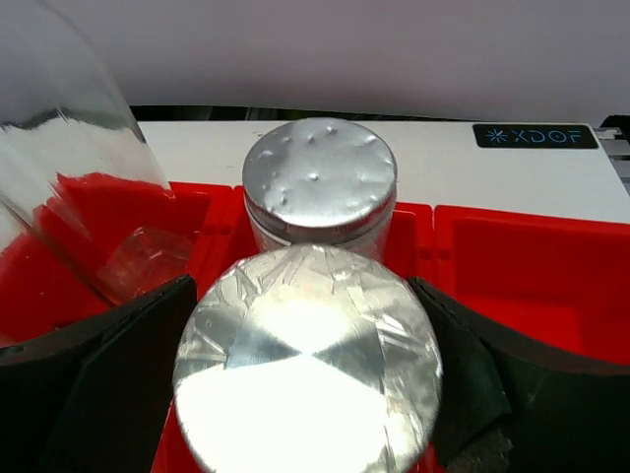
The scene depth at the white table near (198, 145) is 374 mm.
For the surface at (165, 195) versus the small black label near (535, 135), closer to the camera is the surface at (165, 195).
The real-world distance between the surface at (477, 295) and the small black label near (535, 135) is approximately 196 mm.
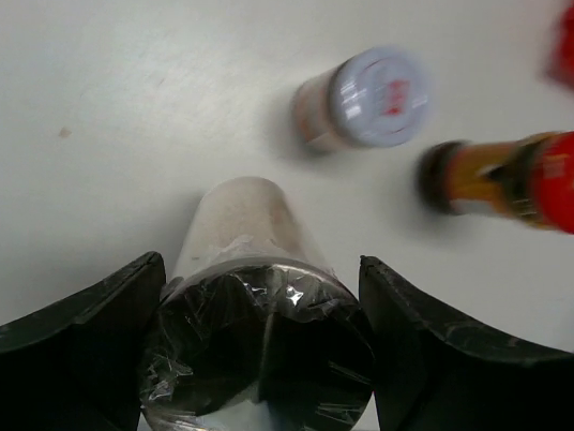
The scene depth at the surface at (371, 82) is 246 mm.
For the white shaker near (254, 310) versus the surface at (63, 8), closer to the camera is the white shaker near (254, 310).
The real-world distance between the white shaker near (254, 310) and the surface at (63, 8) is approximately 274 mm.
